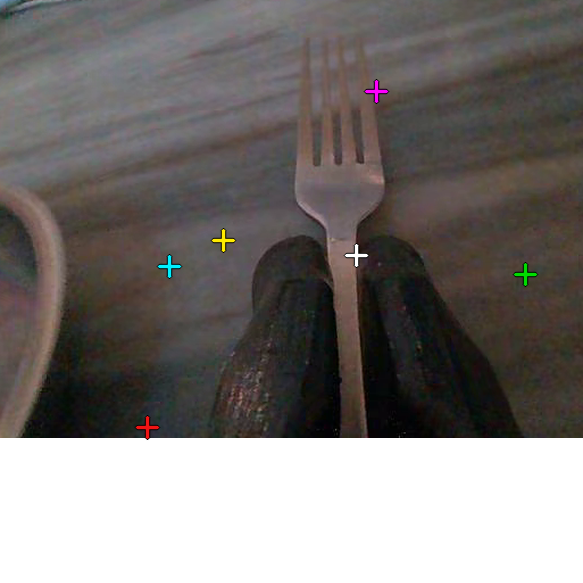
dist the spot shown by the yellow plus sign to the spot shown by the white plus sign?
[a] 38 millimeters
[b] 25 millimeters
a
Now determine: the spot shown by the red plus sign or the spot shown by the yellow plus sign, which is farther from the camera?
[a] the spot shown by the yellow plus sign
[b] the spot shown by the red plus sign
a
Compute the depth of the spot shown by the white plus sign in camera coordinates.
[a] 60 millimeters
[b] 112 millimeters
b
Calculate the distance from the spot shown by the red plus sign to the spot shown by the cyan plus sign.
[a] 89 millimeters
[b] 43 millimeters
b
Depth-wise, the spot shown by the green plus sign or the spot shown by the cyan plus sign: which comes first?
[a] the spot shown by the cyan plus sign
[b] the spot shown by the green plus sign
b
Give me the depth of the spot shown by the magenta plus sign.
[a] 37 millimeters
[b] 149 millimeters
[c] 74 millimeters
b
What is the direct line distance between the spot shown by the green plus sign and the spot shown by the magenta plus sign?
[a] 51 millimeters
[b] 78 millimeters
b
